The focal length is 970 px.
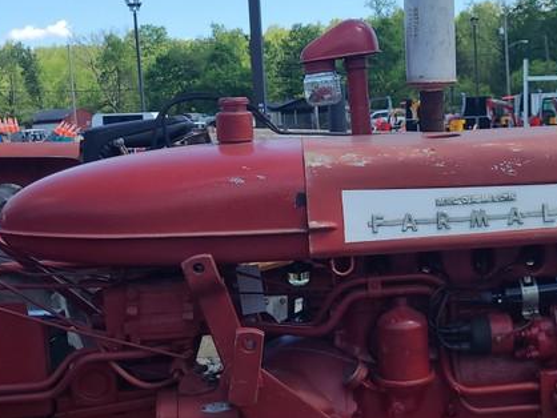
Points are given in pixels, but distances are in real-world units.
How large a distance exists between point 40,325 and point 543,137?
133 centimetres

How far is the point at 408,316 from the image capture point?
2384 millimetres

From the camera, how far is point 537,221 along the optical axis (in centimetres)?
228

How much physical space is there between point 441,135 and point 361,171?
1.17ft

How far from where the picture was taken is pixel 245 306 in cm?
252

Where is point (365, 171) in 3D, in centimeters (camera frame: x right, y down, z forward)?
(21, -9, 228)

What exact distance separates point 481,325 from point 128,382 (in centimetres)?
89

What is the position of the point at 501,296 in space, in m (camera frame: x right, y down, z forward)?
(0.57, 0.22, 2.44)

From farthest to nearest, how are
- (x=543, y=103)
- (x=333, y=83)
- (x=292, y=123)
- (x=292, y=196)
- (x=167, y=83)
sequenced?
(x=167, y=83) → (x=543, y=103) → (x=292, y=123) → (x=333, y=83) → (x=292, y=196)

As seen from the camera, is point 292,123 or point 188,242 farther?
point 292,123

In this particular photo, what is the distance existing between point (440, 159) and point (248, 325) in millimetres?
627

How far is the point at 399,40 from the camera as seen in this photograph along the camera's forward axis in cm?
4026

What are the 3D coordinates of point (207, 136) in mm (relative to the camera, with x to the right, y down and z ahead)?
(-316, -329, 4450)

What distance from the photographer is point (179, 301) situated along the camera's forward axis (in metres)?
2.40

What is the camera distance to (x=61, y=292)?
101 inches

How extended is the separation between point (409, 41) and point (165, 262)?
3.44ft

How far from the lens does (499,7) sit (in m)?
72.2

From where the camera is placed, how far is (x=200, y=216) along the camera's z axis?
2.26 m

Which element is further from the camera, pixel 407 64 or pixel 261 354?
pixel 407 64

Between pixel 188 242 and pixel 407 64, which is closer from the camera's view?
pixel 188 242

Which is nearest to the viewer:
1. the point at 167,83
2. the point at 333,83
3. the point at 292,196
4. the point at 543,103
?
the point at 292,196

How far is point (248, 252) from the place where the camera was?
7.42ft

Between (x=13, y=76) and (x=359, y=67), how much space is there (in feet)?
258
